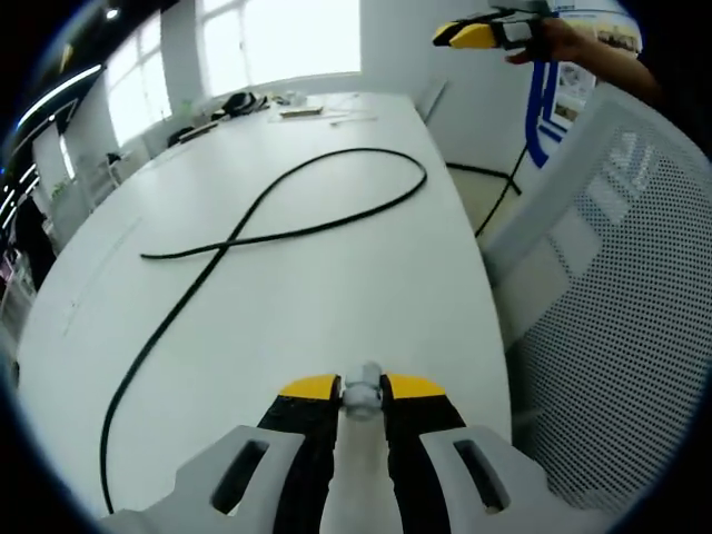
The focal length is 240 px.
<question>What distance separates the spot at column 434, row 115 from the spot at column 415, row 383, in inches? Round it. Format: JSON</question>
<answer>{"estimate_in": 89}</answer>
<question>What is the depth value of the spot at column 300, row 127, in inches? Round it. Format: JSON</question>
<answer>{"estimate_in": 23}</answer>
<question>Camera-to-spot at column 415, row 383 range, in inches? Round it. Format: JSON</question>
<answer>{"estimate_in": 4}</answer>
<question>Which one's nearer, the spot at column 408, row 257 or the spot at column 434, row 115? Format: JSON</question>
<answer>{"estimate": "spot at column 408, row 257"}</answer>
<question>I'd like the distance from the camera to the spot at column 483, row 345. (in inches) Round it. Format: JSON</question>
<answer>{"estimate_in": 6}</answer>
